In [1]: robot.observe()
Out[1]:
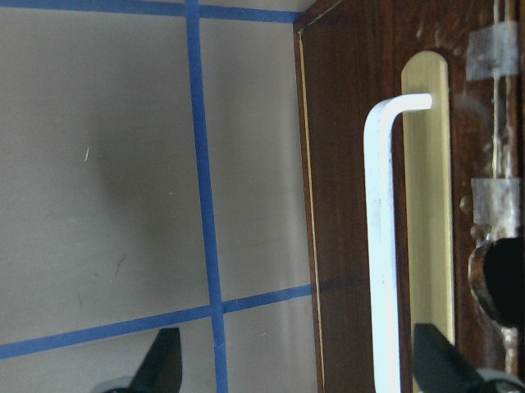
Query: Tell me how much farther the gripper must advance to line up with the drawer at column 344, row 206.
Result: about 12.6 centimeters
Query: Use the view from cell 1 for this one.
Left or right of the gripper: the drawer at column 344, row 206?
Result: right
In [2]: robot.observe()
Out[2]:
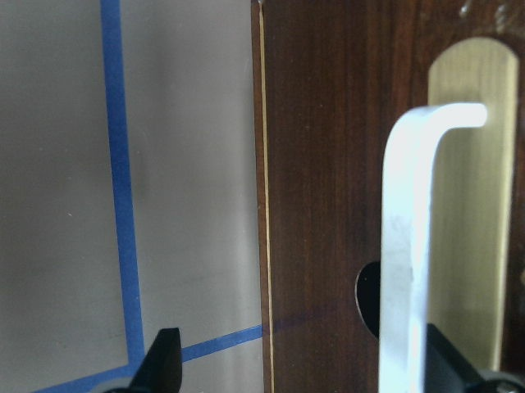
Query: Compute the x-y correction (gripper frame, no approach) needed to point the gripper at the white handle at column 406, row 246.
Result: right by 3.0 centimeters; up by 4.8 centimeters
